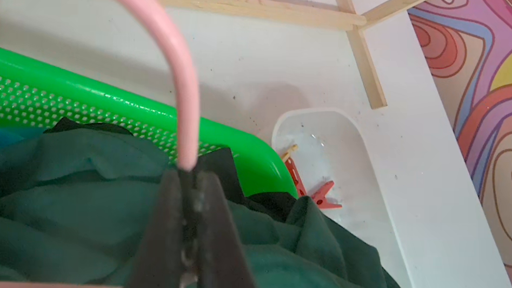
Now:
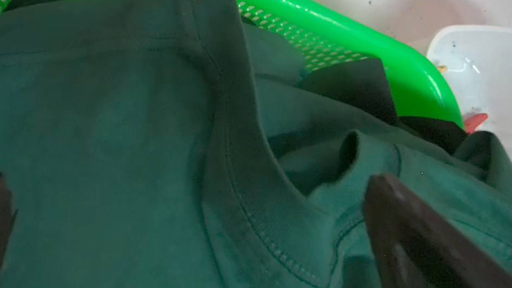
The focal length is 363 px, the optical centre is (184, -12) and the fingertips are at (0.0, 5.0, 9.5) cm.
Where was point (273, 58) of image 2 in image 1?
[141, 161]
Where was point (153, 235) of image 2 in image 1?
out of view
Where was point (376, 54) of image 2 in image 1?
[227, 144]
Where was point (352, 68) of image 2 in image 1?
[208, 158]
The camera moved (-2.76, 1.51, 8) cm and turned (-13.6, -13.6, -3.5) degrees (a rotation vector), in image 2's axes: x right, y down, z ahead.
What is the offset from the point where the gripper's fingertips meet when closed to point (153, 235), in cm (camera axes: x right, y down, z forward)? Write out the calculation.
Match in image 1: out of view, so can't triangulate
Depth by eye ≈ 16.3 cm
Right of the camera ≈ -1.4 cm
Down from the camera ≈ 10.4 cm
Offset = (right, down, depth) - fingertips = (-1.4, 10.4, 16.3) - (0.0, 5.0, 9.5) = (-1.4, 5.4, 6.8) cm
Between the fingers? no
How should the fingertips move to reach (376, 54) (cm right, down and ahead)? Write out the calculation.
Match in image 1: (227, 144)
Lens distortion: small
With the camera's turn undone = (227, 144) rotated by (13.6, 13.6, 3.5) degrees = (305, 60)
Shift in x = 305 - 376 = -71 px
Pixels from centre = 305 - 184 = 121 px
Depth = (focal length * move right - pixels from centre * move ahead) / shift = (363 * (-2.76) - 121 * 8) / (-71) = (-1001.88 - 968) / (-71) = -1969.88 / (-71) = 27.7 cm
Right of the camera ≈ 14.7 cm
Down from the camera ≈ 4.7 cm
Offset = (right, down, depth) - fingertips = (14.7, 4.7, 27.7) - (0.0, 5.0, 9.5) = (14.7, -0.3, 18.2) cm
Between the fingers? no
